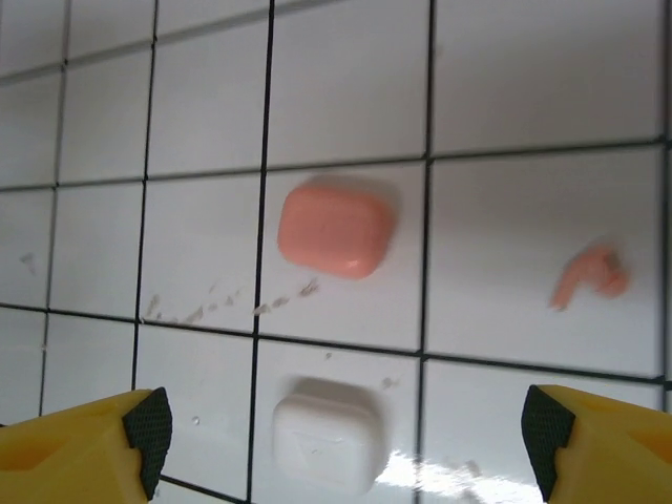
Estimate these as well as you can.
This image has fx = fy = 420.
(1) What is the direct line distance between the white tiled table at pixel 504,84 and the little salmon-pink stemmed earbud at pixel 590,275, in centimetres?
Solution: 9.8cm
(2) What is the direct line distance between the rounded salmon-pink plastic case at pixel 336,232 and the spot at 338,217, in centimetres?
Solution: 0.7cm
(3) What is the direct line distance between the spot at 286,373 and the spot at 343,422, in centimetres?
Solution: 4.3cm
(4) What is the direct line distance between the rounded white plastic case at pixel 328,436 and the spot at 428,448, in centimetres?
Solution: 5.4cm
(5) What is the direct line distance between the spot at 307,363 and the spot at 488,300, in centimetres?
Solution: 10.4cm
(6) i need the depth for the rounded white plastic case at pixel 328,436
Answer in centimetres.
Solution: 22.4cm
